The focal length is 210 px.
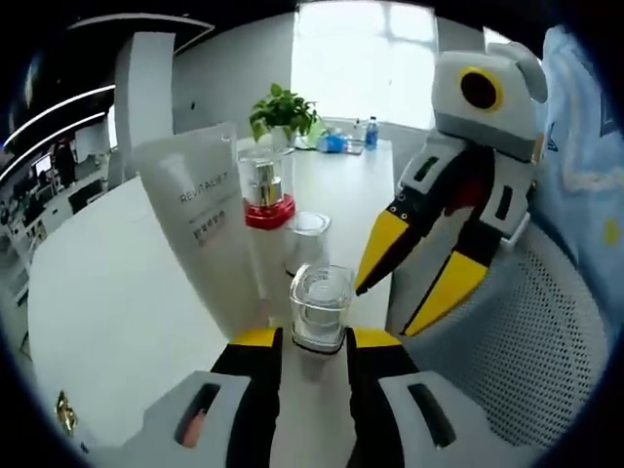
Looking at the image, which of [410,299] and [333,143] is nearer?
[410,299]

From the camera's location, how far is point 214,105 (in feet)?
8.175

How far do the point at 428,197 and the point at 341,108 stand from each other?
2564 mm

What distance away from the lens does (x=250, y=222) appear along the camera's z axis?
12.9 cm

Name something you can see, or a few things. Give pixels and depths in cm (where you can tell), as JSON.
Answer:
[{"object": "white table", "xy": [117, 312]}, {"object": "small frosted jar", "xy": [308, 239], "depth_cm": 12.9}, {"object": "grey mesh chair", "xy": [551, 341]}, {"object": "white tube", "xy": [195, 229], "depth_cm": 8.2}, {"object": "small clear jar", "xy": [319, 304]}, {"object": "potted plant", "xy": [283, 112], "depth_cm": 93.7}]

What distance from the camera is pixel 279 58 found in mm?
1960

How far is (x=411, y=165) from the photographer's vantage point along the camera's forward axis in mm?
124

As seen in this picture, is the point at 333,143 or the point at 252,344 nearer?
the point at 252,344

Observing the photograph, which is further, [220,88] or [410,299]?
[220,88]

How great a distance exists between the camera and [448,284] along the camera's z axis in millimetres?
77

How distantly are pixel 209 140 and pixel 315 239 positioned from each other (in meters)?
0.084

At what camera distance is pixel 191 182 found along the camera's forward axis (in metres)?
0.075

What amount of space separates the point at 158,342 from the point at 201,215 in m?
0.189

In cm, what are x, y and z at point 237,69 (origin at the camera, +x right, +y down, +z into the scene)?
(-114.7, -239.4, 214.1)

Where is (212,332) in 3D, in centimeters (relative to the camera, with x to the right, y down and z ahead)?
(-10.9, 10.4, 17.9)

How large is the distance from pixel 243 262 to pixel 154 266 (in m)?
0.253

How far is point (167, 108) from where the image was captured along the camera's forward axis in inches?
76.64

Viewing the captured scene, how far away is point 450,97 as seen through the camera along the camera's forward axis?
86mm
